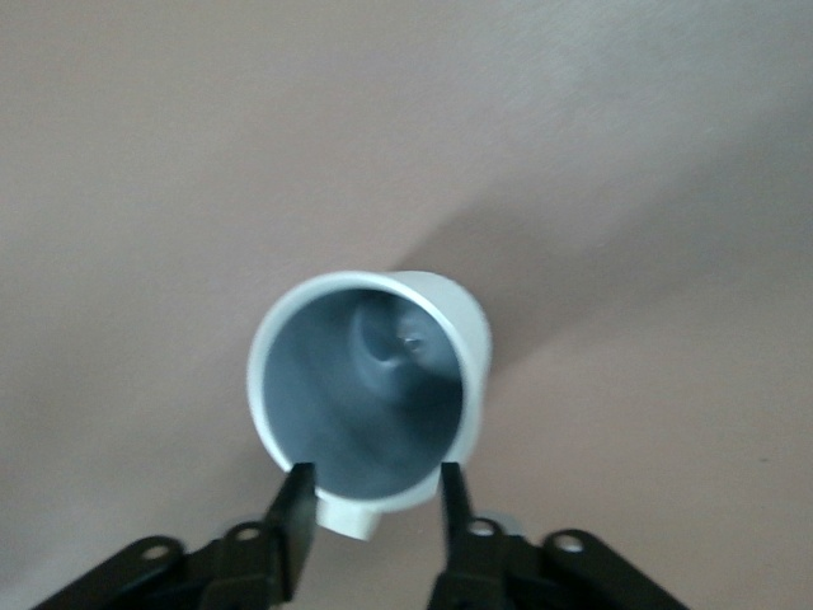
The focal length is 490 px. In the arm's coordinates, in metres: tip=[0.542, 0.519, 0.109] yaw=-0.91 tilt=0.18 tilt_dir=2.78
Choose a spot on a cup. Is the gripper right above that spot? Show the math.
Cup: at (369, 362)
Going straight down, the gripper lands at: (409, 399)
Error right in the picture ≈ -0.020 m
Error up in the picture ≈ 0.017 m
Picture right, in the arm's axes = (cos(yaw), sin(yaw)) = (cos(-0.91), sin(-0.91)) = (0.614, -0.790)
Picture up, in the arm's axes = (-sin(yaw), cos(yaw)) = (0.790, 0.614)
Move = error right · picture right + error up · picture up = -0.020 · (0.614, -0.790) + 0.017 · (0.790, 0.614) = (0.001, 0.026) m
Target = tip + move = (0.542, 0.519) + (0.001, 0.026) = (0.543, 0.545) m
Length of the move = √(0.001² + 0.026²) = 0.026 m
Lined up (within 0.02 m)? 0.026 ≥ 0.02, so no
